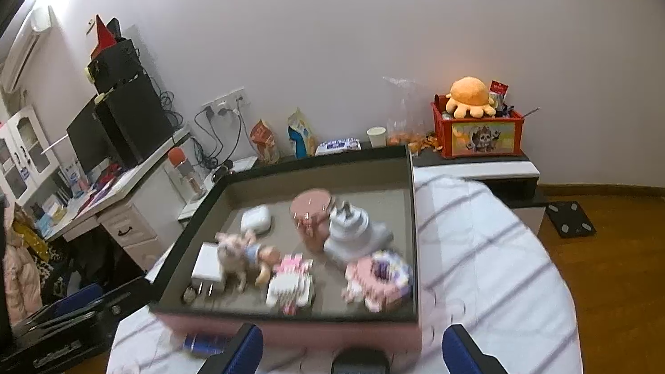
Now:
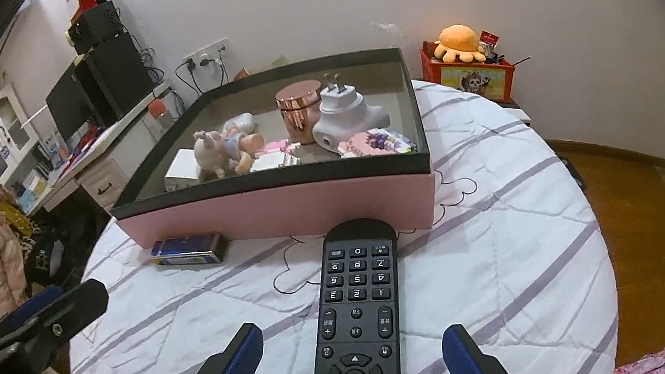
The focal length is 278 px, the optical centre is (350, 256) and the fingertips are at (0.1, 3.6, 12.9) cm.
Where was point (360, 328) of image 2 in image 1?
out of view
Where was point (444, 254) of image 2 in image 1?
out of view
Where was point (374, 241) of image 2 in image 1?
[371, 367]
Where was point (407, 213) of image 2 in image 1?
[400, 345]
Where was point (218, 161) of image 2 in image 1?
[240, 266]
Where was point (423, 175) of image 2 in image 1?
[412, 327]
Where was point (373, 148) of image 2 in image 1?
[375, 278]
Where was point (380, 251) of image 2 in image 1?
out of view
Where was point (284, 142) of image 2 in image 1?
[299, 258]
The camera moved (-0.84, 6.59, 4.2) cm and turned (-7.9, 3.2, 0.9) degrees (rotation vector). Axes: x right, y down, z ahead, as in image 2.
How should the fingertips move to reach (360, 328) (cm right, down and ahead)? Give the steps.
Match in image 1: out of view, so can't triangulate
Estimated depth: about 13.8 cm
Right of the camera = (x - centre x) * depth / focal length = (360 - 350) * 13.8 / 278 = 0.5 cm
Down from the camera = (y - centre y) * depth / focal length = (328 - 256) * 13.8 / 278 = 3.6 cm
From the fingertips = (right, down, depth) - fingertips = (0.5, 3.6, 13.8) - (0.1, 3.6, 12.9) = (0.4, 0.0, 0.9) cm
Between the fingers? maybe
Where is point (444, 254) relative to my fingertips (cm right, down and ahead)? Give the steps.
Match in image 1: out of view, so can't triangulate
Estimated depth: about 16.5 cm
Right of the camera: about 5.8 cm
Down from the camera: about -0.1 cm
From the fingertips = (right, down, depth) - fingertips = (5.8, -0.1, 16.5) - (0.1, 3.6, 12.9) = (5.7, -3.7, 3.6) cm
Between the fingers? no
